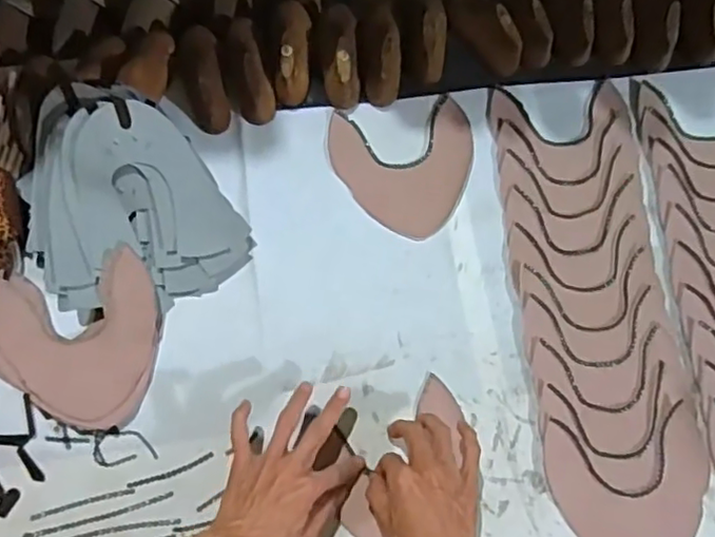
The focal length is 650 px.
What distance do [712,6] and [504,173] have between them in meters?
0.323

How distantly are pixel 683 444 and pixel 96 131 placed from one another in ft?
2.236

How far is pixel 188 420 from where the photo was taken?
65.7cm

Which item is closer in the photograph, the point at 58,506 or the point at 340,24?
the point at 58,506

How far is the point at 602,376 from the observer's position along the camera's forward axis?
0.684 meters

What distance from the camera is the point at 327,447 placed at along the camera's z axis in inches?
25.53

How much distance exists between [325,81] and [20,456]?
52.3 centimetres

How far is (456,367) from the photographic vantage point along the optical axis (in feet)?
2.248

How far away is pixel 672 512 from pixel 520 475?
155 millimetres

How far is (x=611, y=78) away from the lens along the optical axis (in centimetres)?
80.7

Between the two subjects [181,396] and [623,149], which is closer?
[181,396]

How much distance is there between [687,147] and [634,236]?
142 mm

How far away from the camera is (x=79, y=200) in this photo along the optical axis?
669mm

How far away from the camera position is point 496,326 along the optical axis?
702 millimetres

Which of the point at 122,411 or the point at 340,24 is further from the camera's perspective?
the point at 340,24

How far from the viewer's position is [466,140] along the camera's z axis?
76.6 cm

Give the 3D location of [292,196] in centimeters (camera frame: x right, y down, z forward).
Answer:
(-7.3, -8.0, 73.4)

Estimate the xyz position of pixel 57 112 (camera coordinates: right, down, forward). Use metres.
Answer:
(-0.313, -0.161, 0.681)

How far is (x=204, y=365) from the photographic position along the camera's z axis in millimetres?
678

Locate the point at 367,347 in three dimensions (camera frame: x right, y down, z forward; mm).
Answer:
(11, 86, 688)

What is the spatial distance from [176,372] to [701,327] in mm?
568

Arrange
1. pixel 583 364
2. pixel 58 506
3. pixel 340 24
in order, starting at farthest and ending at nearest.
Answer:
pixel 340 24 → pixel 583 364 → pixel 58 506

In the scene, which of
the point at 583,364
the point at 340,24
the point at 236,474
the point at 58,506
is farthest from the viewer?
the point at 340,24
